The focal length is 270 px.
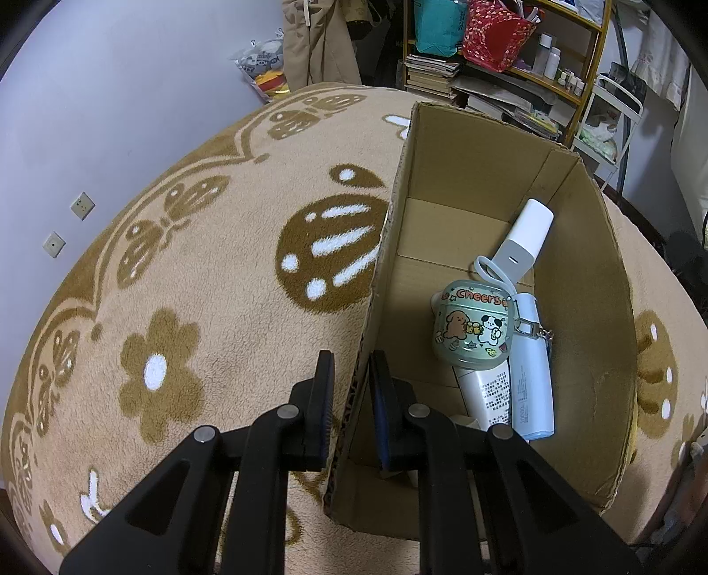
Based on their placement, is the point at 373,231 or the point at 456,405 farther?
the point at 373,231

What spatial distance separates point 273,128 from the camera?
1.157 feet

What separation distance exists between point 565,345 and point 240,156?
411 millimetres

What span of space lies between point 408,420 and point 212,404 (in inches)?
6.65

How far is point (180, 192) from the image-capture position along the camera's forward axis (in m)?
0.30

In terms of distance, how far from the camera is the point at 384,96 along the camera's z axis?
38.2cm

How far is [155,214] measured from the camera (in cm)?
28.8

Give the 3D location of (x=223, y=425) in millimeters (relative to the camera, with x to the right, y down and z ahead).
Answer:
(-94, 102, 170)

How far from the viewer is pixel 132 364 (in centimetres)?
19.2

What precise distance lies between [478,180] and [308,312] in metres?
0.18

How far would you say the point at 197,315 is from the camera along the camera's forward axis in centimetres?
21.2

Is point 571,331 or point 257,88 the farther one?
point 257,88

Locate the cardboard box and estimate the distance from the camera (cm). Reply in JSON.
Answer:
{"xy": [580, 274], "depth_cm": 13.8}

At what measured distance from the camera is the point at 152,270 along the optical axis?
240 mm

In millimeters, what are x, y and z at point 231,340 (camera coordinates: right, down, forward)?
(-94, 41, 200)

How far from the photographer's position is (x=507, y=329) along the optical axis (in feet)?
0.48

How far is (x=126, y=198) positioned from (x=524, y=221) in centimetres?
123.6

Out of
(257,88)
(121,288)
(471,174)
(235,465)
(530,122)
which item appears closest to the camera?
(235,465)
